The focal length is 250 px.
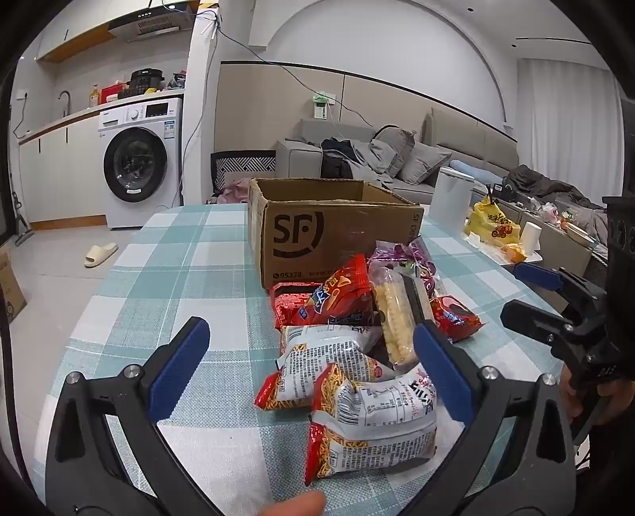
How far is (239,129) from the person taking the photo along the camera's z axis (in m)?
1.742

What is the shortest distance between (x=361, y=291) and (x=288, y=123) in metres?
2.012

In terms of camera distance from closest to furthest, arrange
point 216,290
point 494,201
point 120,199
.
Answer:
point 216,290 < point 494,201 < point 120,199

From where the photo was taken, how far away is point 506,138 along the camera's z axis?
2.341 m

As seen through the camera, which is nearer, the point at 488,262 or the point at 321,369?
the point at 321,369

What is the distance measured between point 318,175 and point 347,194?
0.953 meters

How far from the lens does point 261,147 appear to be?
1861 millimetres

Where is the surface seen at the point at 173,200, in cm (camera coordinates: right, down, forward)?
(-92.3, -36.2, 134.8)

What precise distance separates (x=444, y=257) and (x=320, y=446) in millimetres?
389

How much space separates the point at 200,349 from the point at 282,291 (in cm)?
15.6

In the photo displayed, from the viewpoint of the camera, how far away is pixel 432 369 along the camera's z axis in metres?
0.086

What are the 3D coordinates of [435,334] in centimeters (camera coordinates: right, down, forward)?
(5.0, 3.2, 9.1)

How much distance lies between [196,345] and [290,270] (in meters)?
0.185

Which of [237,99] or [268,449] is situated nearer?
[268,449]

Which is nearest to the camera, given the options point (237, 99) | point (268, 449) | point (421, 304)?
point (268, 449)

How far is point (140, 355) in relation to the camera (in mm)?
169

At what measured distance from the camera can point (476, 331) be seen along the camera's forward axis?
23.0 cm

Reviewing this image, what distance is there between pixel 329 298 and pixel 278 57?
85.58 inches

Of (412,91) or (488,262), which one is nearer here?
(488,262)

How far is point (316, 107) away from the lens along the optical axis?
1.752 meters

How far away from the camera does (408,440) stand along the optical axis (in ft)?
0.338

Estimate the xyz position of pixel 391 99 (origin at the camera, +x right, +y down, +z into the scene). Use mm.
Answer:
(704, -1480, 1881)

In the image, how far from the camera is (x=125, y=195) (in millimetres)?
1175
